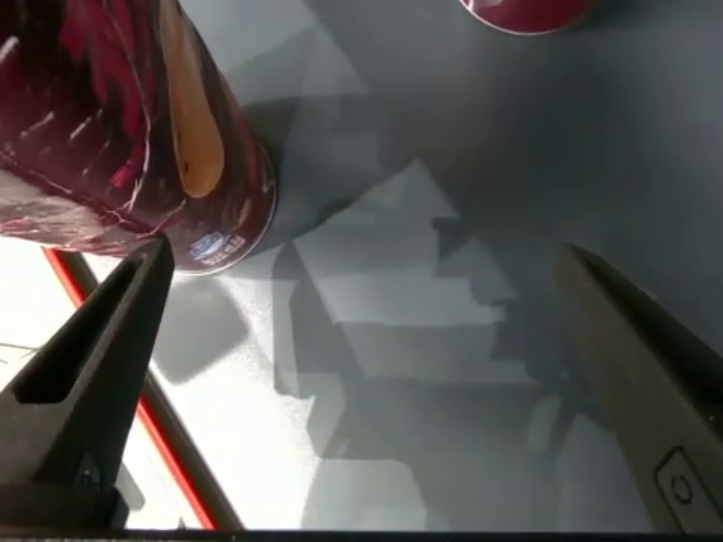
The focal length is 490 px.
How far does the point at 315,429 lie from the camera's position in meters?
0.204

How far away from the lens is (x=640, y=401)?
0.092m

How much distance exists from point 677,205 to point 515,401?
11.6 centimetres

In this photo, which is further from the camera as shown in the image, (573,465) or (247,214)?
(573,465)

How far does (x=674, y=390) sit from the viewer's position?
0.082m

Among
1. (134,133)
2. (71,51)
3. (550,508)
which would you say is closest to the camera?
(71,51)

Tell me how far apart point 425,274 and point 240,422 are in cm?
10.1

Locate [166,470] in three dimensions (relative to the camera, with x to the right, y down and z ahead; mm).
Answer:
(-81, 83, 197)

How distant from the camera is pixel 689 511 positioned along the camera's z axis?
79 millimetres

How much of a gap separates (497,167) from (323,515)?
0.168 m

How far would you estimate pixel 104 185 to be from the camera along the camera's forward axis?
0.096m

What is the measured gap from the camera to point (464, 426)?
0.210 m

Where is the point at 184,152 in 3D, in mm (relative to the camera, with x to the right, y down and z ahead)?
(-42, -28, 114)

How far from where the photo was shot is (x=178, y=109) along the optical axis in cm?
10.7

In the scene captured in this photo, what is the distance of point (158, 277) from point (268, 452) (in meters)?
0.116

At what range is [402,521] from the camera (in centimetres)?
19.9

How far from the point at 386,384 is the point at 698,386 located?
135 mm

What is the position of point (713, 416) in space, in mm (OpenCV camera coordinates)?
(53, 22, 77)

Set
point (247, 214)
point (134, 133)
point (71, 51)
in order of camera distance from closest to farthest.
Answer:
point (71, 51), point (134, 133), point (247, 214)

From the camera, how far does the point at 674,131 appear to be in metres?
0.236

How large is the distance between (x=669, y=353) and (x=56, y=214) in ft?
0.395

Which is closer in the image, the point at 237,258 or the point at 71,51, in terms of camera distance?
the point at 71,51
